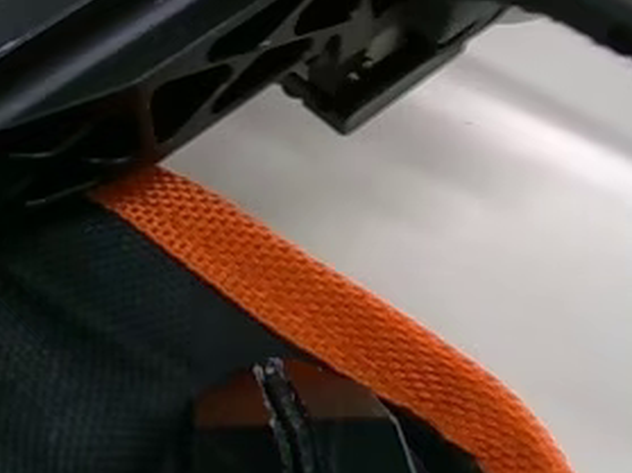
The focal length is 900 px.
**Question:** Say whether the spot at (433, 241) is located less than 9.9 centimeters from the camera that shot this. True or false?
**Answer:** false

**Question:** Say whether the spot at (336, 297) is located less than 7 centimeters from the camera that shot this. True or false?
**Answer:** false

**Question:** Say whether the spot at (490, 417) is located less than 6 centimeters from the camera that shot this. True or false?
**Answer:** false

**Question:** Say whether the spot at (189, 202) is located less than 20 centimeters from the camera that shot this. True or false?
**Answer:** true

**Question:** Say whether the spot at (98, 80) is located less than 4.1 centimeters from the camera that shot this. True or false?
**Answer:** false

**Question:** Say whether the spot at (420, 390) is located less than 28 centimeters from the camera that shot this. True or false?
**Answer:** true

